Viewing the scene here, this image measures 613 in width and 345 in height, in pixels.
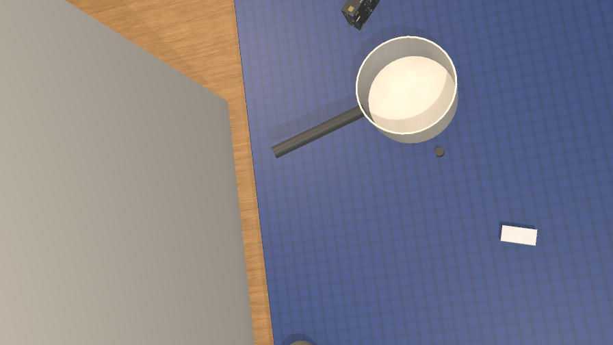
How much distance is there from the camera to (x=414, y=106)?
1.140m

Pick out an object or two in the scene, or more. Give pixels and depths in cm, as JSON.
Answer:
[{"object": "pot", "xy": [397, 94], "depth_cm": 115.2}, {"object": "block", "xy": [518, 235], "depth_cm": 104.1}]

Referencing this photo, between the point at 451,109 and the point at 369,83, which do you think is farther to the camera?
the point at 369,83

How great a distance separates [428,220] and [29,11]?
2.672ft

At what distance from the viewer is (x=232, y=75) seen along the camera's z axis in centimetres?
205.7

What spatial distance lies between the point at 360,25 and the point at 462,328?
22.69 inches

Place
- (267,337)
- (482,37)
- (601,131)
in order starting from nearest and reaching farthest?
(601,131) → (482,37) → (267,337)

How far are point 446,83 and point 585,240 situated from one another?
355 mm

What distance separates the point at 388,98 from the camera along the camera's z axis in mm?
1155

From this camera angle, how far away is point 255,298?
1.929m

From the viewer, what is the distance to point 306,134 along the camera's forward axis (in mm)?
1073

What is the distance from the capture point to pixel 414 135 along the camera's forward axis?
41.64 inches

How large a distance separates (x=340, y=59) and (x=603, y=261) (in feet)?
1.895

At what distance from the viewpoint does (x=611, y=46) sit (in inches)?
41.92

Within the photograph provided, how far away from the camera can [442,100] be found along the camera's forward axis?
3.697 ft

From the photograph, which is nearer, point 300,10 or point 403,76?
point 403,76

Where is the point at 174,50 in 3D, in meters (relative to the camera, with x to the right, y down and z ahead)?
(-0.448, -0.414, 2.131)

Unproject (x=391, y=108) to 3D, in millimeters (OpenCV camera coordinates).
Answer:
(156, -117, 1151)
